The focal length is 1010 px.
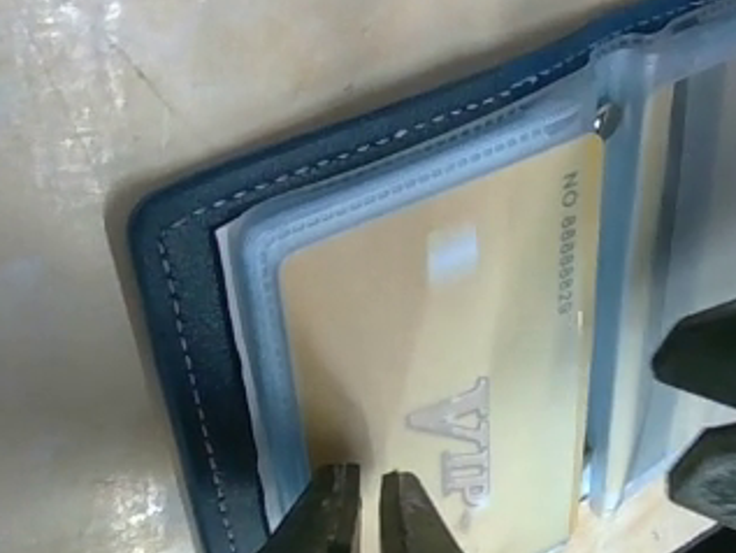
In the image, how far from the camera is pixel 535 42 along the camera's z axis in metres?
0.150

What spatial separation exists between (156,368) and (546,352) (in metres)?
0.072

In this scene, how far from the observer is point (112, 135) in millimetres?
113

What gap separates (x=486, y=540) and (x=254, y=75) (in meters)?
0.103

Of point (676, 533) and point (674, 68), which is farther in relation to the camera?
point (676, 533)

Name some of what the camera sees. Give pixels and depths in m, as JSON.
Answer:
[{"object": "card", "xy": [477, 319], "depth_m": 0.158}, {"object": "holder", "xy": [172, 275], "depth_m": 0.123}]

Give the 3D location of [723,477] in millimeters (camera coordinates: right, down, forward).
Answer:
(51, 29, 141)

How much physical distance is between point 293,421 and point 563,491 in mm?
75

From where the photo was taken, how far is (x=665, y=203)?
175 millimetres

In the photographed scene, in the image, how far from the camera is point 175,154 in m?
0.119

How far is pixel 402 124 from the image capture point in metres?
0.137

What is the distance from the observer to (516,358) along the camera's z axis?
0.168 m

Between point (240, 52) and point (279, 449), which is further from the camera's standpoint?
point (279, 449)

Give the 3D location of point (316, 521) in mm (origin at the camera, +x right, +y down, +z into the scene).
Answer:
(-6, 29, 118)

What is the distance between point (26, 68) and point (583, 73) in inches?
3.26

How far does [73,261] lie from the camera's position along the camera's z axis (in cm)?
11.6

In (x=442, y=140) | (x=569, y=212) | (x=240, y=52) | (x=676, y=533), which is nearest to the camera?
(x=240, y=52)

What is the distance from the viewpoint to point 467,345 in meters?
0.159
